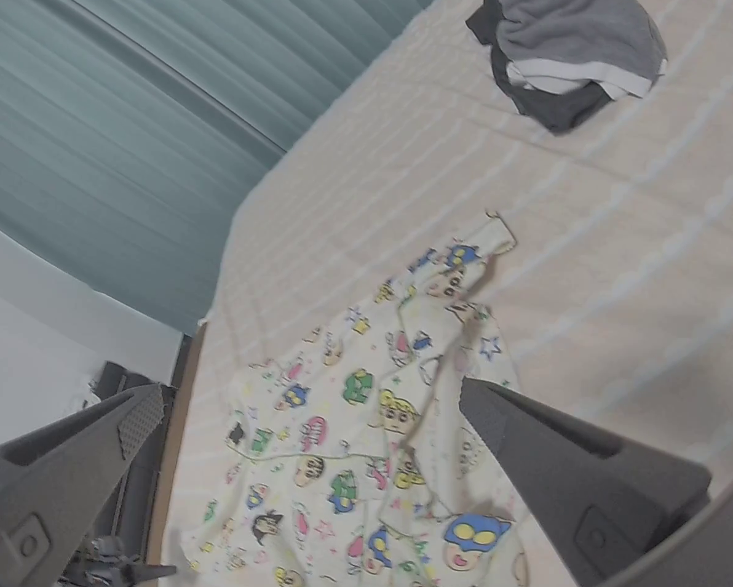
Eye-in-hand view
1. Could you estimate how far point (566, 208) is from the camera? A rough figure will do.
roughly 319 mm
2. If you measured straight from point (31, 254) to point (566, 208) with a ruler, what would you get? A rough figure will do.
roughly 2751 mm
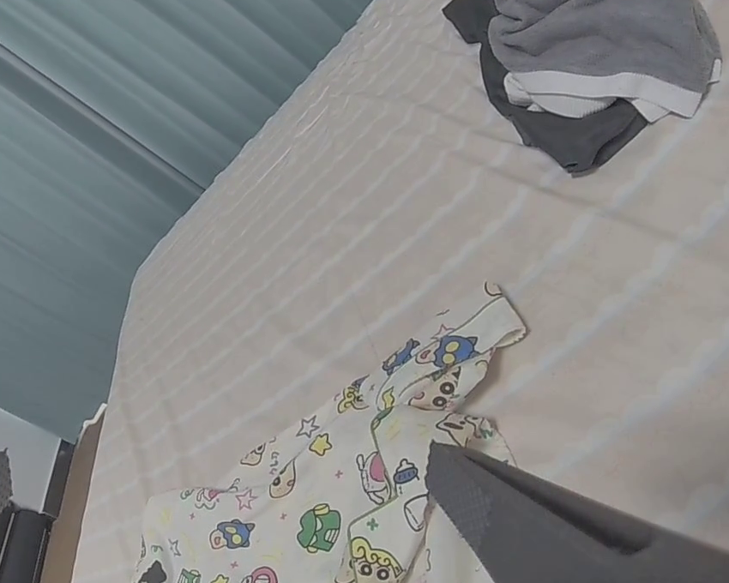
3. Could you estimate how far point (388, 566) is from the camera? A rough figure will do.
roughly 307 mm
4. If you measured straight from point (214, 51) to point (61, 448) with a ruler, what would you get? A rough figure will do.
roughly 2202 mm
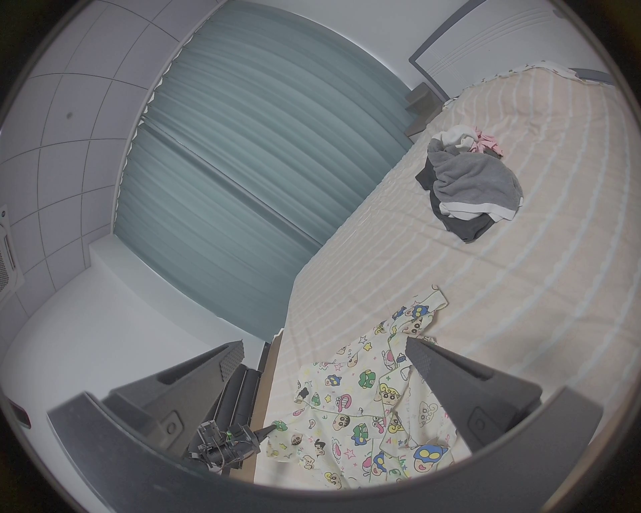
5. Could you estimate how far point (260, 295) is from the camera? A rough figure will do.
roughly 1947 mm
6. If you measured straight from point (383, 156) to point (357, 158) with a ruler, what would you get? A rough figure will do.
roughly 233 mm
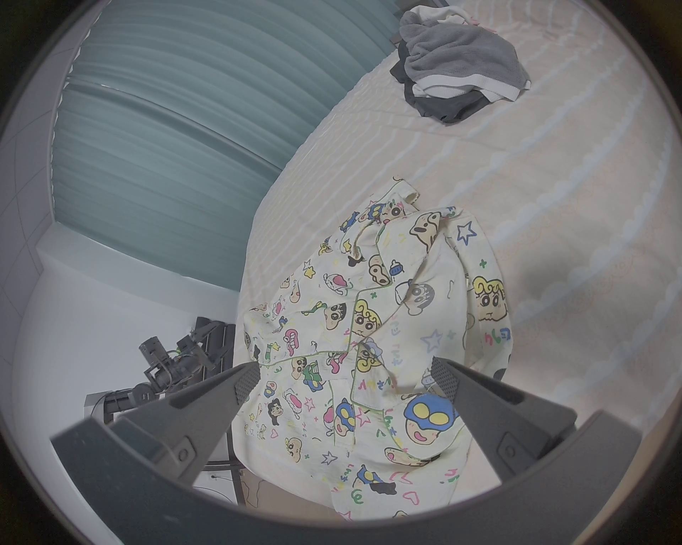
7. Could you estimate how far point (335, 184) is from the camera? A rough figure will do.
roughly 434 mm
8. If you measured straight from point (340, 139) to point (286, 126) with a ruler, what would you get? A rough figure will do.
roughly 882 mm
